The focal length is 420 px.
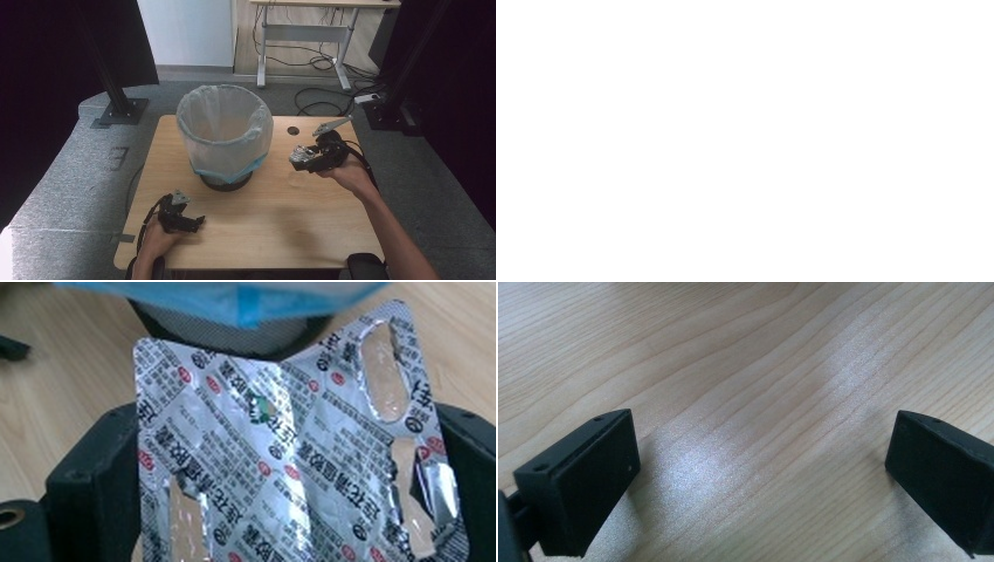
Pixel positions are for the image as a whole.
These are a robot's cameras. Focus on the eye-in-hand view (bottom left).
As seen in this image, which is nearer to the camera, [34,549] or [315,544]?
[34,549]

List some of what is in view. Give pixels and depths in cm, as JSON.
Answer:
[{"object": "blister pack", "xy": [294, 464], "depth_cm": 8.6}]

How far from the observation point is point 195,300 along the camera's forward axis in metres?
0.238

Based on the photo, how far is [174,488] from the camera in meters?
0.079

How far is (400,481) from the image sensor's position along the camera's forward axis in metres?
0.081

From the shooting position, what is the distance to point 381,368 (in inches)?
3.41

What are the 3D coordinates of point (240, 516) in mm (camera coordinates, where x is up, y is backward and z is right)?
(-18, -80, -1)

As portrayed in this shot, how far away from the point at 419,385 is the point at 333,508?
0.101 ft

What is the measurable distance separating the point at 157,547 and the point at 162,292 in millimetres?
190

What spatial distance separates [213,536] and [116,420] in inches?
1.28

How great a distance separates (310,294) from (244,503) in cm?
16.7

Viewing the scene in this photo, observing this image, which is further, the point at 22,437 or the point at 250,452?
the point at 22,437

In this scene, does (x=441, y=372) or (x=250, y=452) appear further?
(x=441, y=372)

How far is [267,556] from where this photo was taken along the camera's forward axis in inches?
3.08

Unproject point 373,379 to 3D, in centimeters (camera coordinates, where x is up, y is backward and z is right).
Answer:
(0.9, -8.6, 2.6)

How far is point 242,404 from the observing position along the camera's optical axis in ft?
0.287

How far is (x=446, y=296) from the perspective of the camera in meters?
0.356

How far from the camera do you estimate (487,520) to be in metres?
0.079
